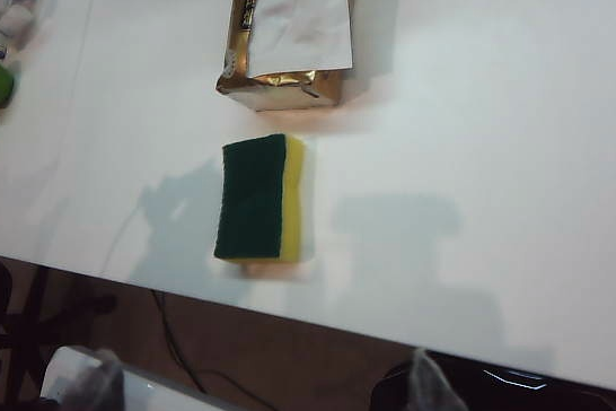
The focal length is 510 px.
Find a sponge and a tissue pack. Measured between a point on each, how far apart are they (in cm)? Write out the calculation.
Sponge: at (260, 199), depth ≈ 42.2 cm
Tissue pack: at (290, 26), depth ≈ 40.0 cm
Gap across the image ≈ 13.9 cm
Depth gap = 42.2 − 40.0 = 2.2 cm
Total distance = √(gap across the image² + depth gap²) = √(13.9² + 2.2²) = 14.1 cm
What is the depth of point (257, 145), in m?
0.43
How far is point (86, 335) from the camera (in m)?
1.90
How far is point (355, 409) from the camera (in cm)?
121.1
